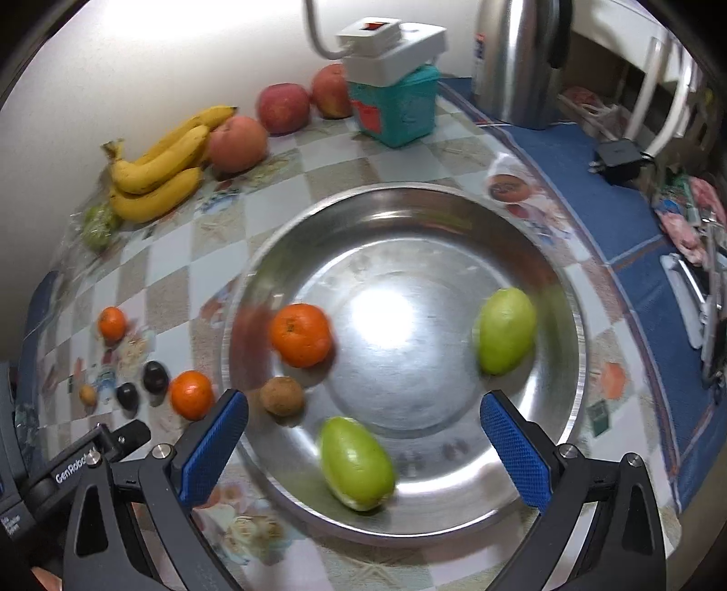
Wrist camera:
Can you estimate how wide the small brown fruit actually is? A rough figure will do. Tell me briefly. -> Around 3 centimetres, I'd say.
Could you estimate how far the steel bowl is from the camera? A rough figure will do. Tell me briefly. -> Estimated at 14 centimetres.
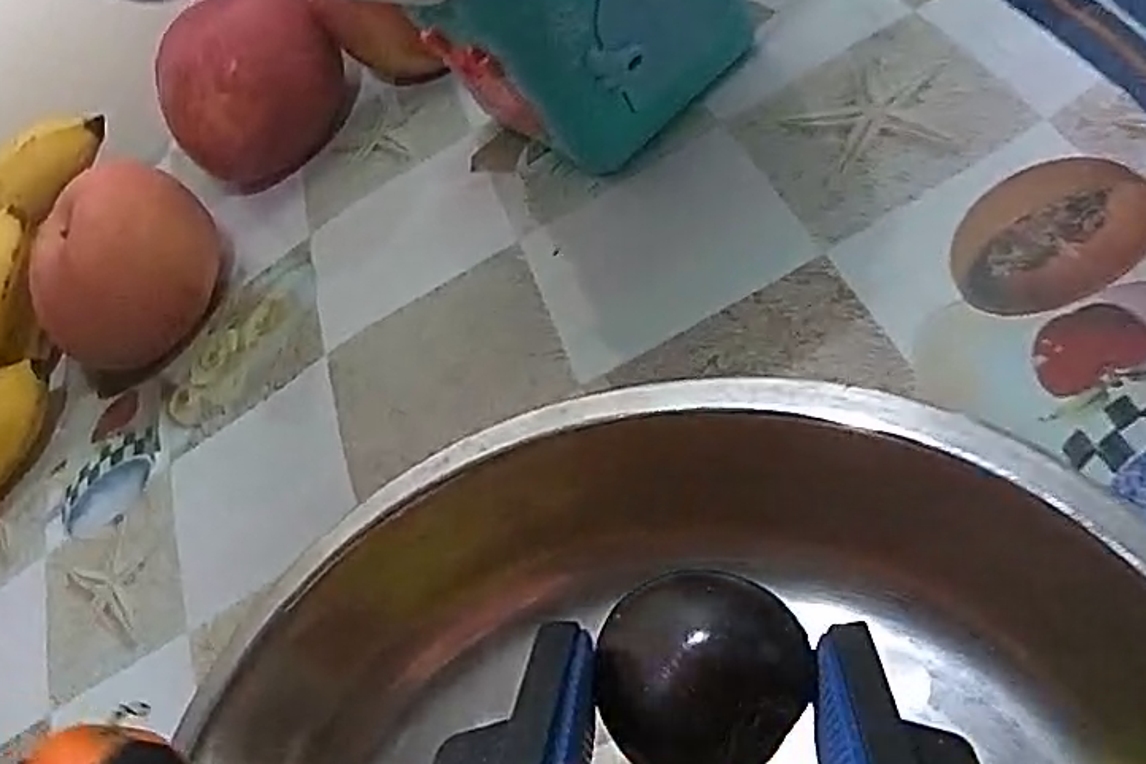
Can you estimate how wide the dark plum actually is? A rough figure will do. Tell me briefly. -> Around 3 centimetres, I'd say.
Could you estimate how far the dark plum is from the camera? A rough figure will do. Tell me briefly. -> Estimated at 11 centimetres.
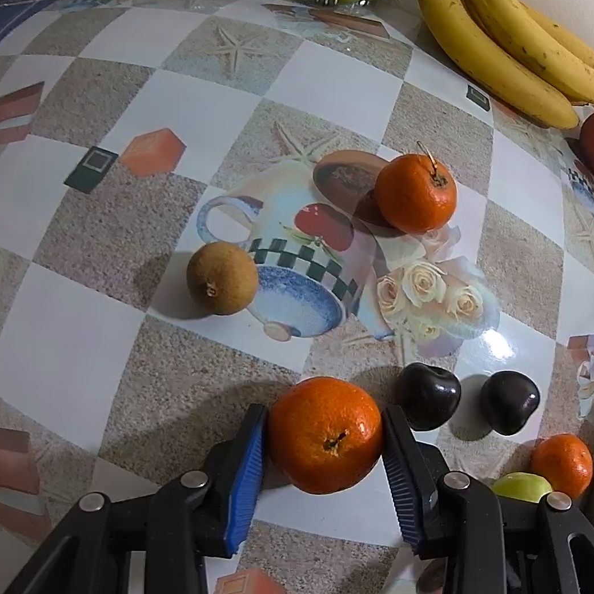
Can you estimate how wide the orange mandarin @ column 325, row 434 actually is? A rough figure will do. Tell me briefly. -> Around 4 centimetres, I'd say.
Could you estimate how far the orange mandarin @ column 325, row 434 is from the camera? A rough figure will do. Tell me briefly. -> Estimated at 10 centimetres.
